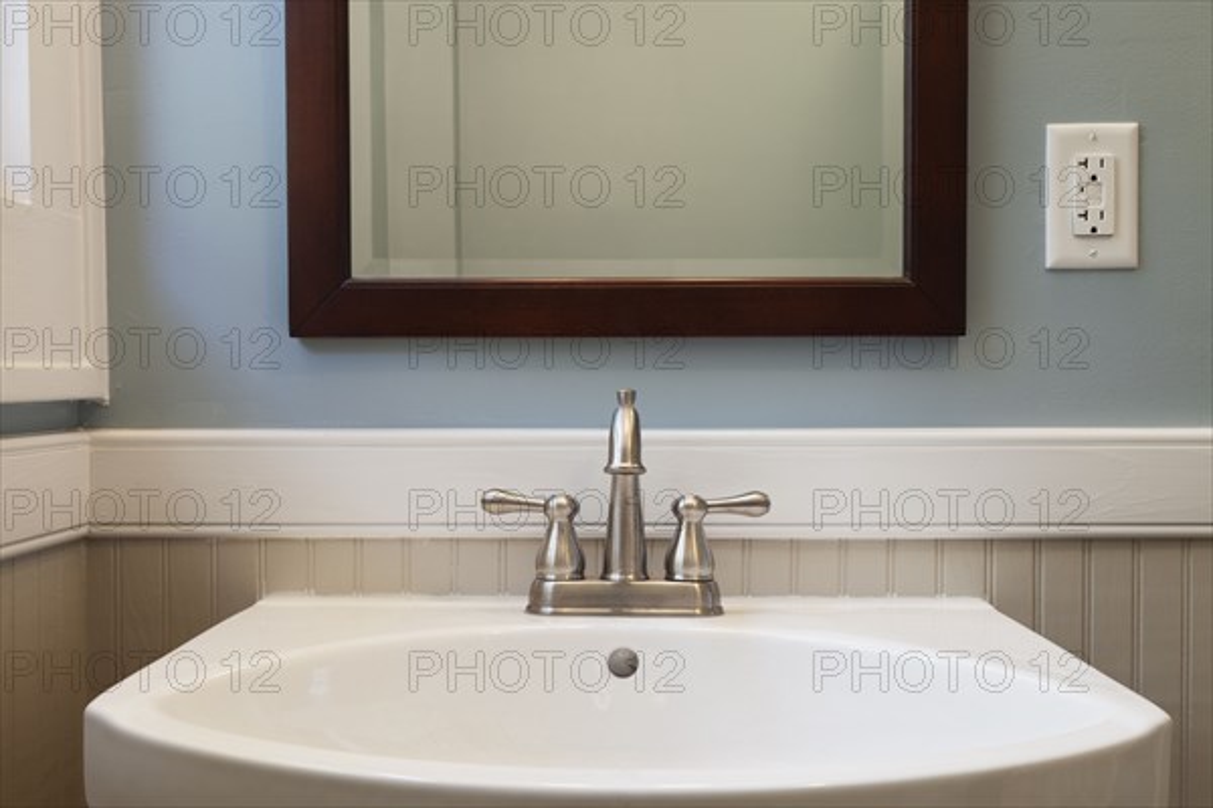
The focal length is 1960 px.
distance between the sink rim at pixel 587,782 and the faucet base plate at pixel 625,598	0.40m
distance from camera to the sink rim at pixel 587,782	1.17m
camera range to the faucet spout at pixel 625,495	1.57m
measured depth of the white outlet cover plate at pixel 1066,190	1.66m
